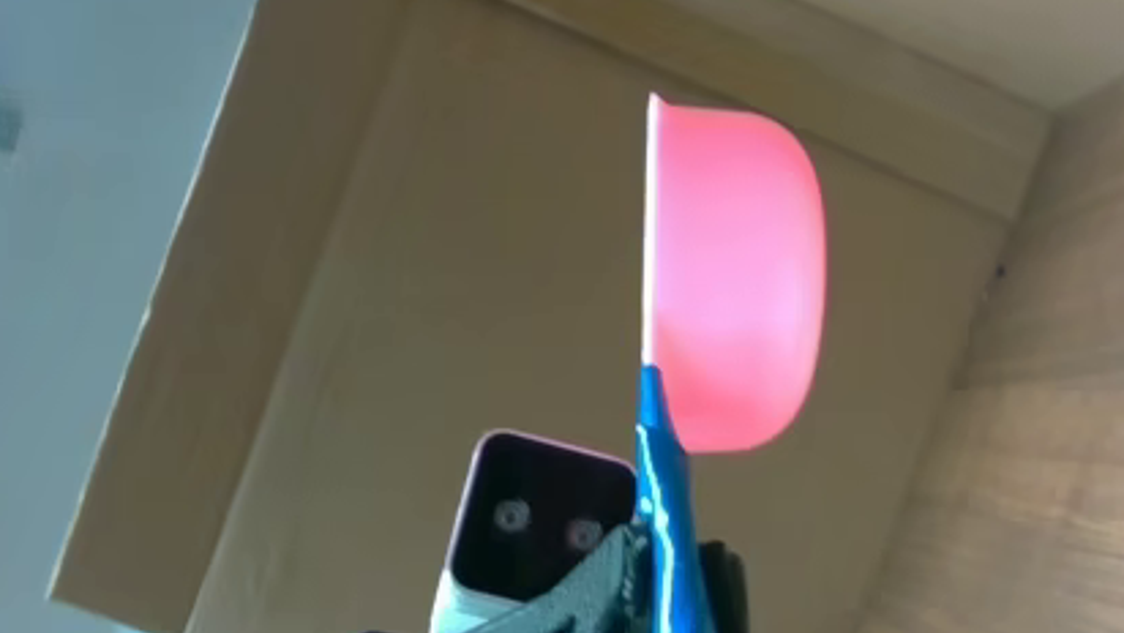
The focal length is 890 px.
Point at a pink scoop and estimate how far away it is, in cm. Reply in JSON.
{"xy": [737, 219], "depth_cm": 14.6}
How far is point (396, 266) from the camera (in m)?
0.819
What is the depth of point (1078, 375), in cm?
62.3
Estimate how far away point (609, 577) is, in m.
0.118
